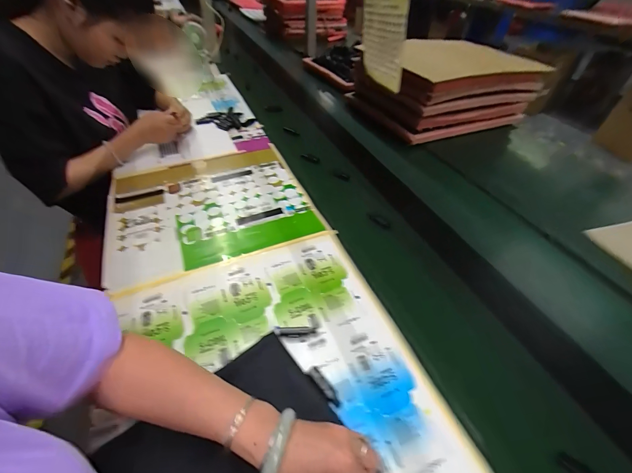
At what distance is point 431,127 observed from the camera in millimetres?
846

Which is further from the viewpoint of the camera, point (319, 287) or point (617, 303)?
point (617, 303)

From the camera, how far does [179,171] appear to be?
73.5 centimetres

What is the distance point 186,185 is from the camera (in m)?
0.683

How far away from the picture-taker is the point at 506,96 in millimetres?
908

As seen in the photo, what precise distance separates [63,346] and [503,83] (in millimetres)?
1112

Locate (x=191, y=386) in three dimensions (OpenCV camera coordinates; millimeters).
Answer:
(-127, 154, 308)

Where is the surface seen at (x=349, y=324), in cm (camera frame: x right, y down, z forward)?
(5.0, 13.2, 45.3)

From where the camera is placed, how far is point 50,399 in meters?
0.248

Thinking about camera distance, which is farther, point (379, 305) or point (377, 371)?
point (379, 305)

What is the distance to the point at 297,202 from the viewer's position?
0.649 meters

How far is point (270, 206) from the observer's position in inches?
25.06

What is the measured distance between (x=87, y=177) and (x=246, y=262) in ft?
1.540

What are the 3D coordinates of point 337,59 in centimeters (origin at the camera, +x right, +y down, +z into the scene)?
(8.9, -72.2, 123.0)

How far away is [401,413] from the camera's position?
1.215ft

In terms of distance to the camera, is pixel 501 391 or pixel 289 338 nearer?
pixel 289 338

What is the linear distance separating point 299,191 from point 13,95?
1.957ft

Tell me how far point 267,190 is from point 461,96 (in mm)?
605

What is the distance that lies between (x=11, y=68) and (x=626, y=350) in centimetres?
131.3

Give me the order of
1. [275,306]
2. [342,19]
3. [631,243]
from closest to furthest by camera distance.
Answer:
[275,306] → [631,243] → [342,19]

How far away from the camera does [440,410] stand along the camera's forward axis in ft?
1.229

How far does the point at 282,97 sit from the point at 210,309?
32.56 inches

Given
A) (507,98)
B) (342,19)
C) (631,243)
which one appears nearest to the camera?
(631,243)
